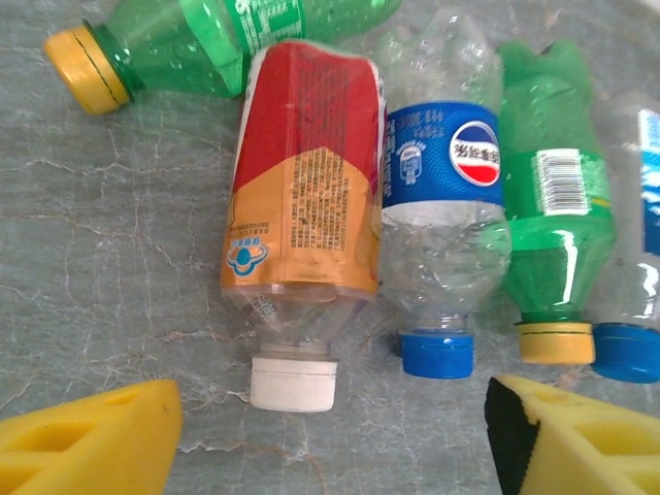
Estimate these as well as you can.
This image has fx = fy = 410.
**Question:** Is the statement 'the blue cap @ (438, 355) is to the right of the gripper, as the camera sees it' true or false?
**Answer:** True.

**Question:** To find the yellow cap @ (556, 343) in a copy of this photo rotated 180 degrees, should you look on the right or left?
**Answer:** Left.

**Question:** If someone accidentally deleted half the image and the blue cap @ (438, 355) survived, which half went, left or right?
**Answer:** Left.

